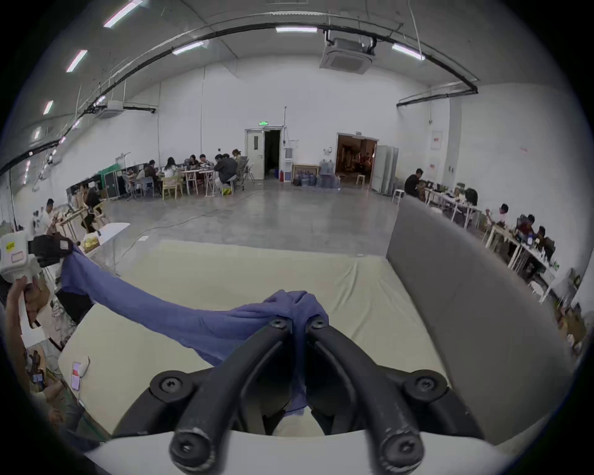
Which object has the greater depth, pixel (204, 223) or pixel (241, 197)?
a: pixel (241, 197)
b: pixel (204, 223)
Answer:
a
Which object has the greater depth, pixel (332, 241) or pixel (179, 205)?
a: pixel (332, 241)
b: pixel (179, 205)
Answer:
b
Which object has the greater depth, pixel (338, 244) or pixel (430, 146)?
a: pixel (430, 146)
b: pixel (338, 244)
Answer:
a
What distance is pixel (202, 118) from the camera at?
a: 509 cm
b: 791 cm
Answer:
a
